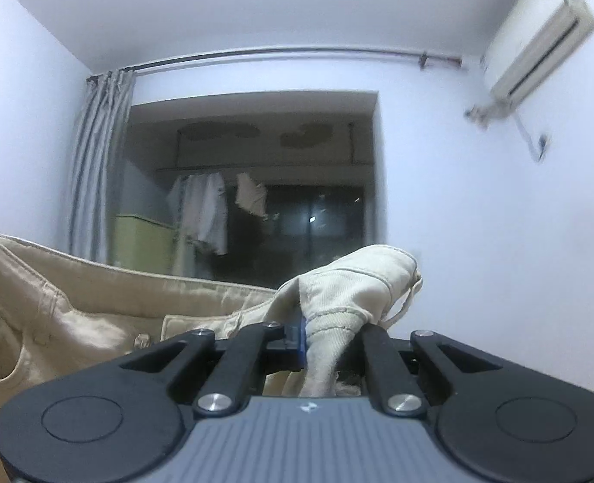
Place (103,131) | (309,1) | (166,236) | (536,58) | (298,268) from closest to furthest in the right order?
(536,58)
(309,1)
(103,131)
(166,236)
(298,268)

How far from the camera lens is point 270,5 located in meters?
1.25

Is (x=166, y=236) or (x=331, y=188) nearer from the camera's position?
(x=166, y=236)

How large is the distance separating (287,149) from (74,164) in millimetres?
1892

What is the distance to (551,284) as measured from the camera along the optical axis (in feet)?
3.62

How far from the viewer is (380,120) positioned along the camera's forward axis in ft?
5.19

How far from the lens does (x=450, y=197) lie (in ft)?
4.79

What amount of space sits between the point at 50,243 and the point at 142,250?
2.147ft

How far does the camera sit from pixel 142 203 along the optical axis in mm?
2274

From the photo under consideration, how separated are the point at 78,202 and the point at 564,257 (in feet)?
7.86

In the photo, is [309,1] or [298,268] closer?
[309,1]

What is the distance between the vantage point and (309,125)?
270.2 centimetres

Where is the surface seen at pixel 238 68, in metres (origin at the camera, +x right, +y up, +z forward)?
(-0.348, 0.999, 1.650)

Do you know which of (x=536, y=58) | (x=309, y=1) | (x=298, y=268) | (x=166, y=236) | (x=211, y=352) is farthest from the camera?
(x=298, y=268)

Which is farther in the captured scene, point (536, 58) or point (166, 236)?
point (166, 236)

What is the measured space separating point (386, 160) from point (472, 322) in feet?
3.01

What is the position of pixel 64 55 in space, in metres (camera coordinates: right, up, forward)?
(-1.482, 1.145, 1.367)

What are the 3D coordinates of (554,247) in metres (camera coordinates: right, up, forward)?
(1.150, -0.041, 1.102)

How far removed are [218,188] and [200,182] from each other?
15.8 cm

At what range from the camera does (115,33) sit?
4.343ft

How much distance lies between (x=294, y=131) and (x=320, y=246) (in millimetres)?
1185

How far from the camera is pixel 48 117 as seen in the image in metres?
1.38

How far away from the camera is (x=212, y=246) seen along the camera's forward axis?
257.1cm
